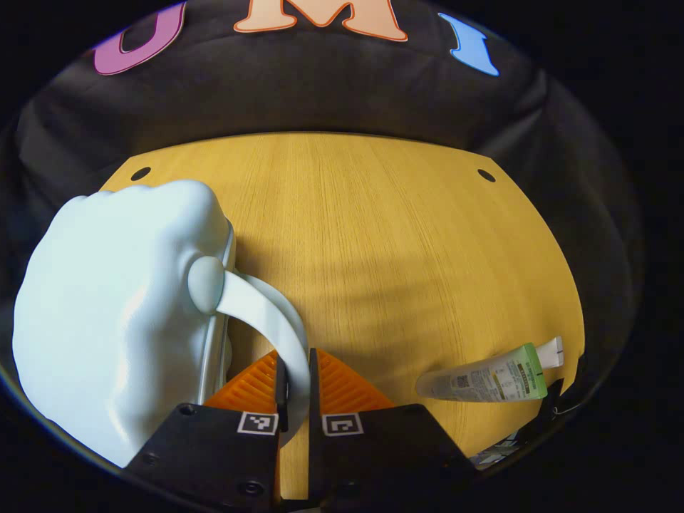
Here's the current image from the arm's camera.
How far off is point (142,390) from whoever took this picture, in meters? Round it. 0.07 meters, roughly.
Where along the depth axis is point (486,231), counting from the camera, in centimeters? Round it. Maybe 32 centimeters.
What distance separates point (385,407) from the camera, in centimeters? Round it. Approximately 8 centimeters.
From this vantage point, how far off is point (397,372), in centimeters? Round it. Around 19 centimeters.
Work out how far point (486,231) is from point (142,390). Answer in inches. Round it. Close to 18 inches.
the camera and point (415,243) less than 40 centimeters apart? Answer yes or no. yes
